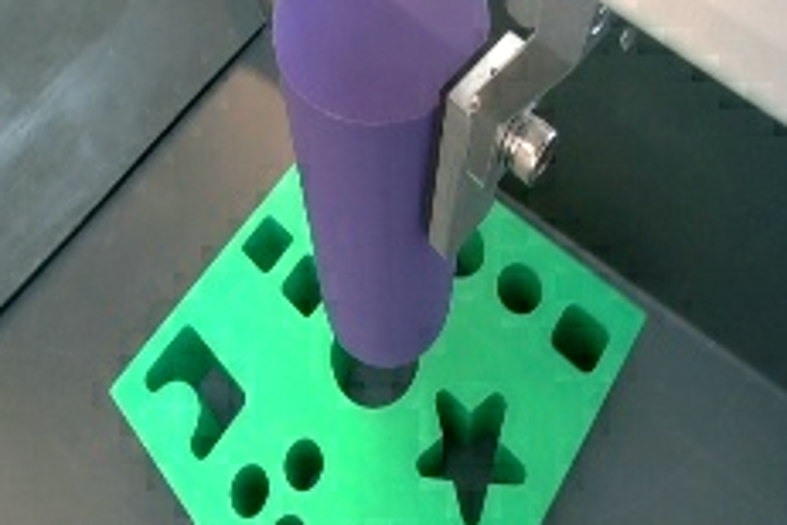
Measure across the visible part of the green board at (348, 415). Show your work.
True span ≈ 23.9 cm
Edge pixels: (167, 321), (542, 516)
Span in pixels = sqrt((542 - 167)^2 + (516 - 321)^2) = 423 px
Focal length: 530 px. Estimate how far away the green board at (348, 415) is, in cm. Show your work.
Distance = focal length * true span / span in pixels = 530 * 23.9 / 423 = 29.9 cm
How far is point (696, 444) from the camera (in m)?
0.318
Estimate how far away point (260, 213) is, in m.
0.372
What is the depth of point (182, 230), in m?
0.440
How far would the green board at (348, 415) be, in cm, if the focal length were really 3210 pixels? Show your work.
Distance = focal length * true span / span in pixels = 3210 * 23.9 / 423 = 181.4 cm
